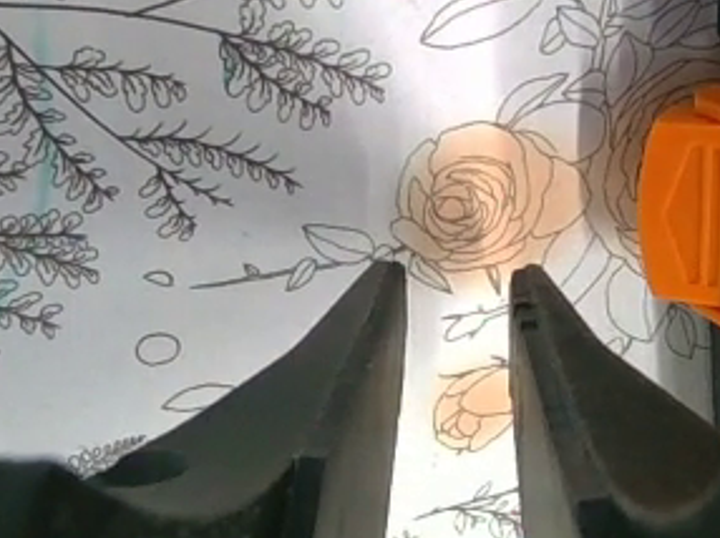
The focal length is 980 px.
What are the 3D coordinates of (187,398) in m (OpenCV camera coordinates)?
(-0.027, 0.020, 0.161)

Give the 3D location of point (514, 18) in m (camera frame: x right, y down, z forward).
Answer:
(0.024, -0.039, 0.148)

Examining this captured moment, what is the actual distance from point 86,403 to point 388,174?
57 mm

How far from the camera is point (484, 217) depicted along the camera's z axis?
161 mm

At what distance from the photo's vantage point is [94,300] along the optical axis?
15.0 cm

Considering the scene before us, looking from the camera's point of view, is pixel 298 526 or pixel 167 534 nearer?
pixel 167 534

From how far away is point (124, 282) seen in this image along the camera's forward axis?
0.492 ft

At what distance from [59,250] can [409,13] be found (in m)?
0.061

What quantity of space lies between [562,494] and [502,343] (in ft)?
0.336

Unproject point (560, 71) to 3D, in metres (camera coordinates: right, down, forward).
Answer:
(0.032, -0.032, 0.153)

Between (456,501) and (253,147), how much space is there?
0.257 ft

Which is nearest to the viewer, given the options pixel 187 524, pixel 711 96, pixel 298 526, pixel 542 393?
pixel 187 524

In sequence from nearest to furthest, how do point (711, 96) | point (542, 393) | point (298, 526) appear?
point (298, 526)
point (542, 393)
point (711, 96)

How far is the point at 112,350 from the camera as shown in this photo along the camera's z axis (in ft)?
0.505

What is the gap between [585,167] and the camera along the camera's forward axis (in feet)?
0.530

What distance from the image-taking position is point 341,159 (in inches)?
5.91

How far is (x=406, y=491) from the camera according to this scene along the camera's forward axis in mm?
179

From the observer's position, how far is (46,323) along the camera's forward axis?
0.490ft

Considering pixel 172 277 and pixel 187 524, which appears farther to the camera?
pixel 172 277

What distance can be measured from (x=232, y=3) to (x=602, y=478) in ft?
0.298

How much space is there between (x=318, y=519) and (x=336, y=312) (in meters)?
0.054

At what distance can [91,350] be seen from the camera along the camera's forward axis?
0.153 metres

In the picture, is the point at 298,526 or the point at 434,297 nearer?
the point at 298,526
